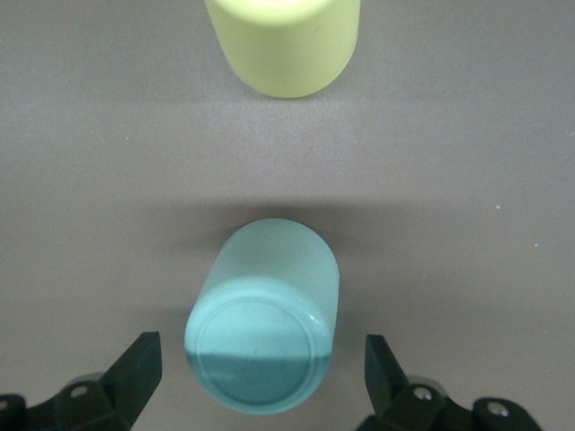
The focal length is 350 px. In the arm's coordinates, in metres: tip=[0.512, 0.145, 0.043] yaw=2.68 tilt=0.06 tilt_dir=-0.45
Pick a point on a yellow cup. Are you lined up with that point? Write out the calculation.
Yellow cup: at (283, 40)
Going straight down, the gripper lands at: (266, 343)
Offset right in the picture ≈ 0.011 m
Offset up in the picture ≈ 0.128 m
Picture right, in the arm's axes = (cos(yaw), sin(yaw)) = (cos(2.68), sin(2.68)) = (-0.895, 0.445)
Picture up, in the arm's axes = (-sin(yaw), cos(yaw)) = (-0.445, -0.895)
Move = offset right × picture right + offset up × picture up = 0.011 × (-0.895, 0.445) + 0.128 × (-0.445, -0.895) = (-0.067, -0.110) m
Target = tip + move = (0.512, 0.145) + (-0.067, -0.110) = (0.445, 0.035) m
Distance to move = √((-0.067)² + (-0.110)²) = 0.129 m
Lined up (within 0.02 m)? 0.129 ≥ 0.02, so no
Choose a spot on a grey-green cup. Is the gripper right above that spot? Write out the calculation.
Grey-green cup: at (265, 314)
Going straight down, the gripper lands at: (266, 343)
Offset right in the picture ≈ 0.005 m
Offset up in the picture ≈ 0.031 m
Picture right, in the arm's axes = (cos(yaw), sin(yaw)) = (cos(2.68), sin(2.68)) = (-0.895, 0.445)
Picture up, in the arm's axes = (-sin(yaw), cos(yaw)) = (-0.445, -0.895)
Move = offset right × picture right + offset up × picture up = 0.005 × (-0.895, 0.445) + 0.031 × (-0.445, -0.895) = (-0.018, -0.026) m
Target = tip + move = (0.512, 0.145) + (-0.018, -0.026) = (0.494, 0.119) m
Distance to move = √((-0.018)² + (-0.026)²) = 0.032 m
Lined up (within 0.02 m)? 0.032 ≥ 0.02, so no
